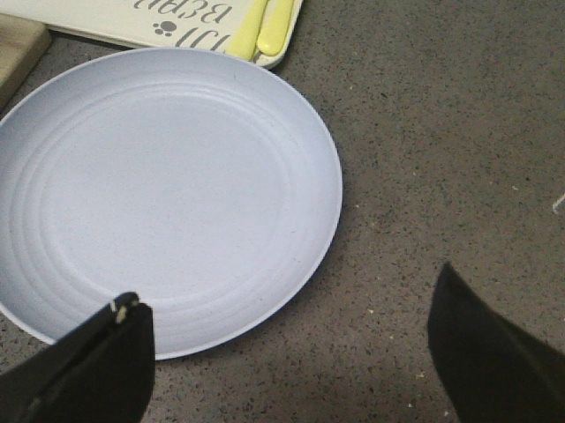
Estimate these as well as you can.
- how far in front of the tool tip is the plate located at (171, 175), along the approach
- 19.6 cm
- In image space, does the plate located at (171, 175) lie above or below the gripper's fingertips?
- Above
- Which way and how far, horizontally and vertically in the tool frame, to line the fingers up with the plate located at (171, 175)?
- Left 8.1 cm; down 2.0 cm
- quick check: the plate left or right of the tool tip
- Left
